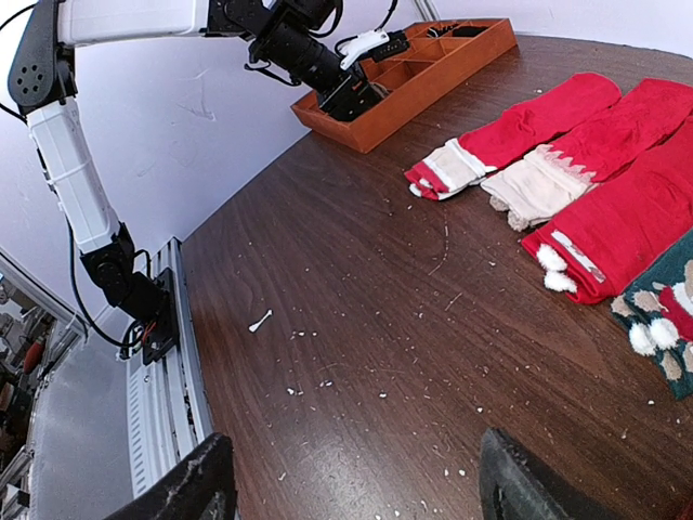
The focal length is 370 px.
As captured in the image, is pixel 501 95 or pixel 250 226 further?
pixel 250 226

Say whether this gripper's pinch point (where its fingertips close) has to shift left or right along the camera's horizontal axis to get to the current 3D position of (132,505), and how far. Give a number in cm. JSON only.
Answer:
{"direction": "left", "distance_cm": 4.7}

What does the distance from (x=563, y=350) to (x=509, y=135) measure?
0.782 ft

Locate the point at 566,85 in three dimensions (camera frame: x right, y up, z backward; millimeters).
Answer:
(257, 205, -355)

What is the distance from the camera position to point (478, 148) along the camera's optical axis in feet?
1.180

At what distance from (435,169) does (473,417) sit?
0.820 feet

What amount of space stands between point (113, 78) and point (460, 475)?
2.386 feet

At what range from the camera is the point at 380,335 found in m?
0.290

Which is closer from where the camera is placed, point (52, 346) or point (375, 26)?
point (375, 26)

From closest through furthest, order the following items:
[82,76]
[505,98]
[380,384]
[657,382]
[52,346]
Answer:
[657,382] < [380,384] < [505,98] < [82,76] < [52,346]

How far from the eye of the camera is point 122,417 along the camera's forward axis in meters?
0.390

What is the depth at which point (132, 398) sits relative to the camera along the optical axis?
0.405 metres

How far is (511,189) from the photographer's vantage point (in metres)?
0.293

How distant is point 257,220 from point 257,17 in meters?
0.286

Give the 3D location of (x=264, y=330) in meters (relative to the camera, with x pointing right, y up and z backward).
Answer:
(-0.089, -0.075, -0.364)

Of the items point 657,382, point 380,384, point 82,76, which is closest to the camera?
point 657,382

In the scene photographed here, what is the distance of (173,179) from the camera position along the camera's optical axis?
63.5 cm

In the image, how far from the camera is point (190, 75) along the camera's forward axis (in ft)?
1.852

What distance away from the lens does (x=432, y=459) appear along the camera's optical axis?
0.204 meters

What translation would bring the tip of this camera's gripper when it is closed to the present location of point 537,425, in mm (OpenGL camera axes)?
(109, -45, -93)

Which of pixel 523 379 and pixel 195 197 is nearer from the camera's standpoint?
pixel 523 379

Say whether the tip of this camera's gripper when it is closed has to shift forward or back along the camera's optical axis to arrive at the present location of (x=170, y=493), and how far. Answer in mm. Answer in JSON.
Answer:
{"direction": "back", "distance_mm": 32}

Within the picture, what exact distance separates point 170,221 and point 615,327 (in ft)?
2.356

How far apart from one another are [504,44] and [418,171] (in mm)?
329

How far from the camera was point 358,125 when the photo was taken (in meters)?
0.474

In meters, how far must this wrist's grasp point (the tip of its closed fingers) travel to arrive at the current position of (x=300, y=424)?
0.199

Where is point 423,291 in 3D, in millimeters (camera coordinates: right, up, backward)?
(59, -28, -296)
